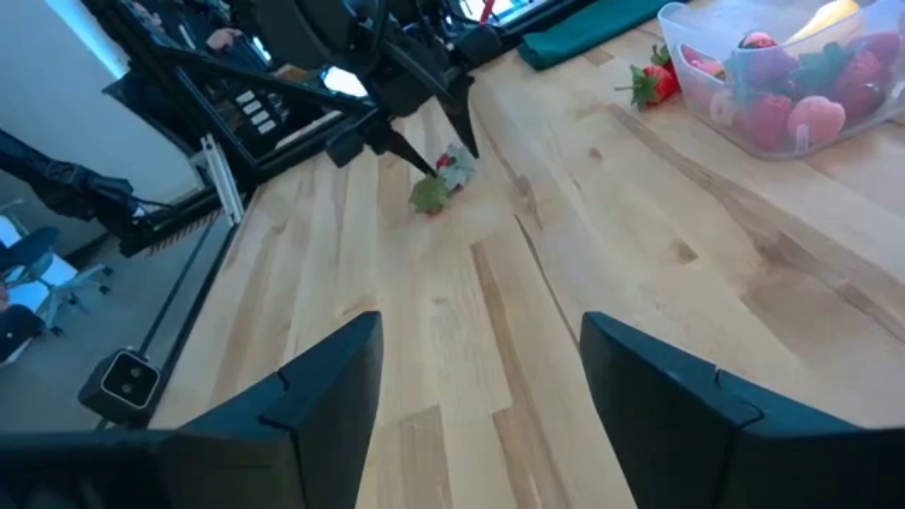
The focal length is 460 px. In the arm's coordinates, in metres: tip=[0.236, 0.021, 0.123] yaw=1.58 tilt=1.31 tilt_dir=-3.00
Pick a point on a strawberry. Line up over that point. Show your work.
Strawberry: pixel (655, 84)
Spot straight below the gripper: below the image
Gap right in the image ≈ 0.127 m
Gap up in the image ≈ 0.326 m
Image right, in the arm's axes = (cos(yaw), sin(yaw)) = (cos(1.58), sin(1.58)) = (-0.009, 1.000)
Image up, in the arm's axes = (-sin(yaw), cos(yaw)) = (-1.000, -0.009)
Move = gap right * image right + gap up * image up = 0.127 * (-0.009, 1.000) + 0.326 * (-1.000, -0.009) = (-0.327, 0.124) m
Target = tip + move = (0.236, 0.021) + (-0.327, 0.124) = (-0.091, 0.145) m
Distance to move = sqrt((-0.327)^2 + 0.124^2) = 0.350 m
Lined up before the move (within 0.02 m)? 0.350 >= 0.02, so no
